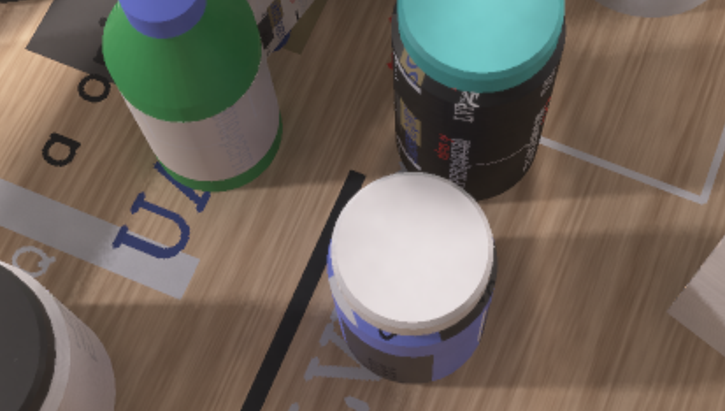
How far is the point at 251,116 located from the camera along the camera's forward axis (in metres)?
0.502

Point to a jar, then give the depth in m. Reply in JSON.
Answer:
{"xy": [476, 60], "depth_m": 0.426}

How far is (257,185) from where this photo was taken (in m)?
0.557

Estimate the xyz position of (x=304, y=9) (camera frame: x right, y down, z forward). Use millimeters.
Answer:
(-28, -93, 580)

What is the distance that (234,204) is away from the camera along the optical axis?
55.4 cm

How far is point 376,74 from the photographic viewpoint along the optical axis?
1.876ft

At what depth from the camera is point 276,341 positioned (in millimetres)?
534

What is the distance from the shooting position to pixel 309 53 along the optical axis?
577 millimetres

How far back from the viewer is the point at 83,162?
1.850 ft

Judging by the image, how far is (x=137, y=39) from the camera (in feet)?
1.473
